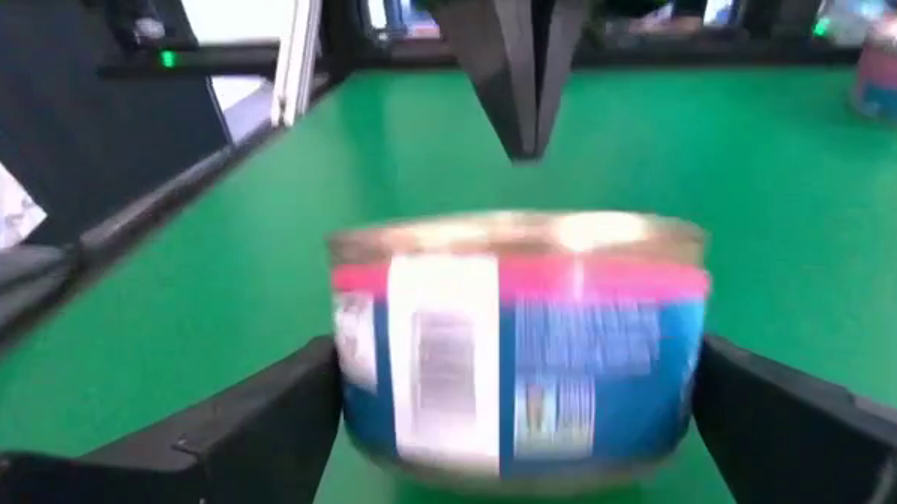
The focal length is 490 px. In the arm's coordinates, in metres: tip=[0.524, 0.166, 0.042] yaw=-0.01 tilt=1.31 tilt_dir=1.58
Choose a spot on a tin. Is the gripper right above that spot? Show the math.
Tin: at (518, 315)
Where the gripper would land: (516, 469)
Error right in the picture ~ -0.001 m
Error up in the picture ~ -0.019 m (measured in the arm's xy plane; from this camera angle, the point appears above the landing spot)
Picture right, in the arm's axes = (cos(yaw), sin(yaw)) = (cos(-0.01), sin(-0.01)) = (1.000, -0.010)
Picture up, in the arm's axes = (-sin(yaw), cos(yaw)) = (0.010, 1.000)
Move = error right * picture right + error up * picture up = -0.001 * (1.000, -0.010) + (-0.019) * (0.010, 1.000) = (-0.001, -0.019) m
New position = tip + move = (0.524, 0.166) + (-0.001, -0.019) = (0.523, 0.147) m
Distance to move = sqrt((-0.001)**2 + (-0.019)**2) = 0.019 m
Lined up (within 0.02 m)? 0.019 < 0.02, so yes
